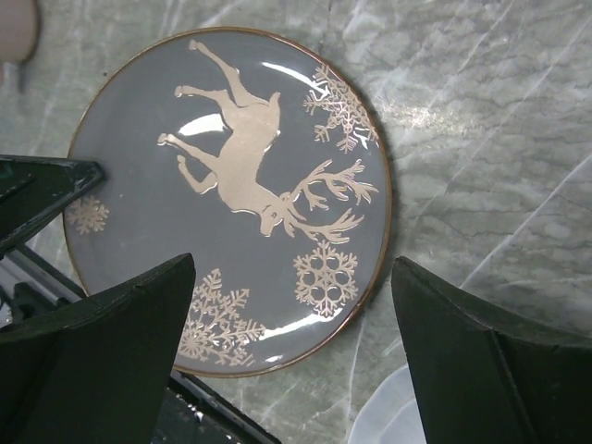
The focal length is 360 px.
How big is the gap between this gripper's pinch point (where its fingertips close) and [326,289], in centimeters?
7.8

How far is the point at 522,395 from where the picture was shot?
2.39 inches

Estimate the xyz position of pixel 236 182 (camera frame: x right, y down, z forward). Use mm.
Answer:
(-43, -24, 233)

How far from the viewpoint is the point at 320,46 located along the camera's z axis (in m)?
0.225

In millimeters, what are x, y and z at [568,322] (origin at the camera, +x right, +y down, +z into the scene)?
(126, 49, 171)

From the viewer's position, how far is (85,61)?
35.2 cm

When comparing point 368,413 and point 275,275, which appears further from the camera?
point 275,275

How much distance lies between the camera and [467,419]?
0.265 feet

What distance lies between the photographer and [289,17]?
23.4 cm

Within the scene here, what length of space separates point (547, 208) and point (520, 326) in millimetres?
121

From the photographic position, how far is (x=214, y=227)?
0.793 feet

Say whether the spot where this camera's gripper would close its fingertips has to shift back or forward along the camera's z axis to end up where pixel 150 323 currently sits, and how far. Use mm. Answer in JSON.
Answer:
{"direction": "back", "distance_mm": 40}

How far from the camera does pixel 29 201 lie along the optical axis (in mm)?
225

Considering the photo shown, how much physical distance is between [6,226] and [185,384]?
0.189m

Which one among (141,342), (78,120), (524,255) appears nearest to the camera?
(141,342)

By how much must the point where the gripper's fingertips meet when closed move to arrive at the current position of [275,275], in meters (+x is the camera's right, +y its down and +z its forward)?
(-0.013, 0.017, 0.084)

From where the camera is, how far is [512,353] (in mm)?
63

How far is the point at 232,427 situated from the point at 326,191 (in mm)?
213

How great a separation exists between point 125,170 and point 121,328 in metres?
0.186

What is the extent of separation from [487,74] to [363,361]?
6.96 inches

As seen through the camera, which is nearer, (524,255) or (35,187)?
(524,255)

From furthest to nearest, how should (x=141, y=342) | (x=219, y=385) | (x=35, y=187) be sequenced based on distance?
(x=219, y=385)
(x=35, y=187)
(x=141, y=342)

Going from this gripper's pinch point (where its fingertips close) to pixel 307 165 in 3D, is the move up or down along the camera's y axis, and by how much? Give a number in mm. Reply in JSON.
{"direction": "up", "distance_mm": 51}

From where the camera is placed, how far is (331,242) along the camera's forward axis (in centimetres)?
21.7

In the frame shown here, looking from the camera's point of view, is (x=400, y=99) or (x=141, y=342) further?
(x=400, y=99)

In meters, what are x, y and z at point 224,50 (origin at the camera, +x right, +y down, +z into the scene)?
(-0.048, -0.104, 0.220)

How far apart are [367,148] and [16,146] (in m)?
0.453
